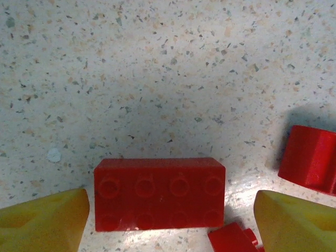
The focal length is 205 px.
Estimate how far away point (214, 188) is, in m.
0.100
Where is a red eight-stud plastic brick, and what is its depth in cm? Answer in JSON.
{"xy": [159, 193], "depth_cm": 9.8}
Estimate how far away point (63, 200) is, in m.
0.077
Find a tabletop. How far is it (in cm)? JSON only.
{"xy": [157, 63], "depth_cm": 11.2}
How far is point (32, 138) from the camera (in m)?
0.109
